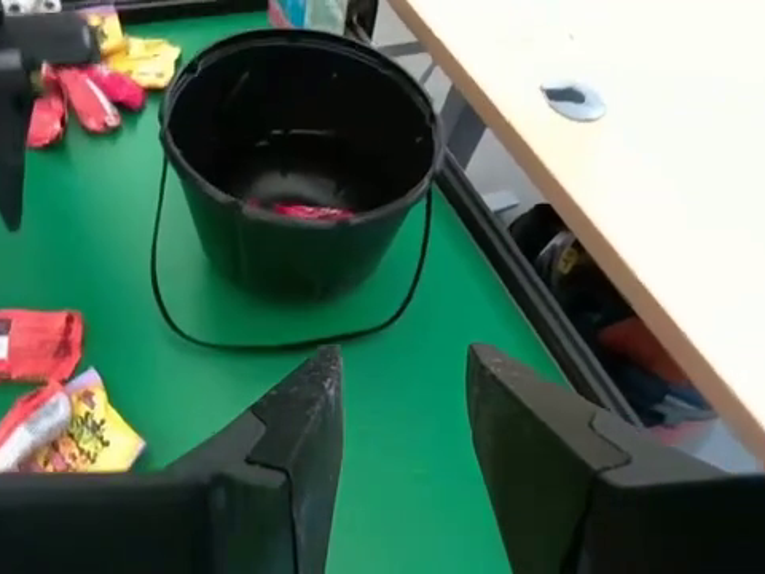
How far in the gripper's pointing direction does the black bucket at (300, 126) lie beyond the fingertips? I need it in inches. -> 13.8 inches
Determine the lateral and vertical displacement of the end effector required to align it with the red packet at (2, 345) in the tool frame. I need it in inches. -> left by 9.2 inches, down by 3.7 inches
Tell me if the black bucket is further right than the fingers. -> nope
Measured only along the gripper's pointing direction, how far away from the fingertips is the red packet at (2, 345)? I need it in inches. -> 7.7 inches
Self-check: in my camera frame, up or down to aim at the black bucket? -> up
